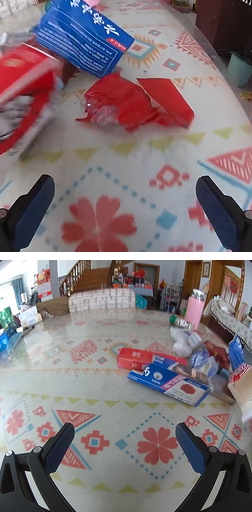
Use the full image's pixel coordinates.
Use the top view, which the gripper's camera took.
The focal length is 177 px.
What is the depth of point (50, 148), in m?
0.14
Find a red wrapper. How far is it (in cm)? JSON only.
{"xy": [120, 104], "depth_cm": 13.8}
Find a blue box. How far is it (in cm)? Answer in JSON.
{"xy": [82, 37], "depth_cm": 15.2}
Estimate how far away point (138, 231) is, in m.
0.10
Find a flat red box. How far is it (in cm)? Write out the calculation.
Location: (168, 100)
Edge pixels: (150, 78), (191, 121)
Size in the image = √((191 − 150)² + (121 − 78)²) = 59 px
Physical size ≈ 5.2 cm
Distance from the camera = focal length × physical size ÷ size in the image = 177 × 5.2 ÷ 59 = 15.6 cm
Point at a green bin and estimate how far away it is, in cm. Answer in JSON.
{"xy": [242, 66], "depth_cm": 102.0}
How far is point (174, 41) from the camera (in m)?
0.23
